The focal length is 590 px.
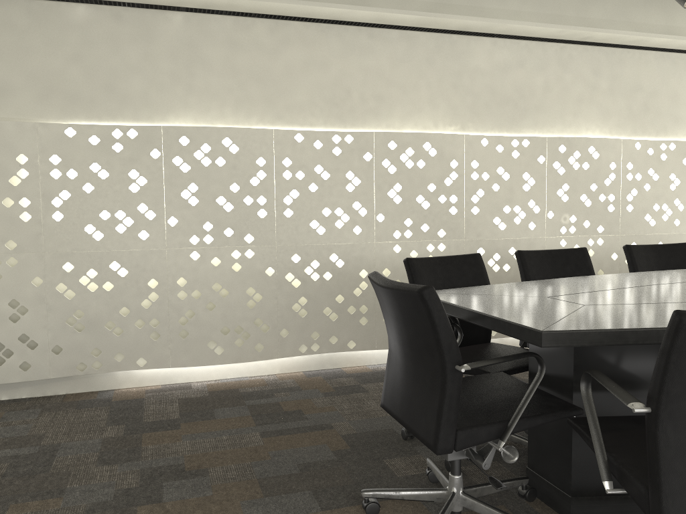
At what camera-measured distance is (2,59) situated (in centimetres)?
295

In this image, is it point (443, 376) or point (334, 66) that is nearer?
point (443, 376)

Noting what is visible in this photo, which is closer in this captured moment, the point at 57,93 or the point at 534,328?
the point at 534,328

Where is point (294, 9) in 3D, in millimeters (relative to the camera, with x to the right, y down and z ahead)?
(-259, -1319, 3165)

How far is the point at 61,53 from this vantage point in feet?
9.93

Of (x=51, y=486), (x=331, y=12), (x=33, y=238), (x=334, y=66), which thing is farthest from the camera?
(x=334, y=66)

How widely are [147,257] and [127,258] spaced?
100 millimetres

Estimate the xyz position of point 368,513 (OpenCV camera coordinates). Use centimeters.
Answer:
(8, 79, 183)

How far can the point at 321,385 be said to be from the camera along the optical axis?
3.24m

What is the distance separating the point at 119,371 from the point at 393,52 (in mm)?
2411

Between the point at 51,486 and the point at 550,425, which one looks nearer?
the point at 550,425

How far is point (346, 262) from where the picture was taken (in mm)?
3480

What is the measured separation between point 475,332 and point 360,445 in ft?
2.22

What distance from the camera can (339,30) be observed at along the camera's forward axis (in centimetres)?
345

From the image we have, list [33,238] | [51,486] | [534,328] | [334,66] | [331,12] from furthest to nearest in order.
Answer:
[334,66], [331,12], [33,238], [51,486], [534,328]

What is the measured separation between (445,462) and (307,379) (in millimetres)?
1319

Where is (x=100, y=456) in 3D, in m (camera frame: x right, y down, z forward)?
(-0.95, 0.78, 2.33)

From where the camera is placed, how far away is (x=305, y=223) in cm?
339

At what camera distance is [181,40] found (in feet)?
10.5

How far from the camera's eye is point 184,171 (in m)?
3.25

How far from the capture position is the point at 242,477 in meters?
2.13

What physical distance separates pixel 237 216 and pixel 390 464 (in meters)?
1.66

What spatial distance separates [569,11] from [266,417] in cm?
320
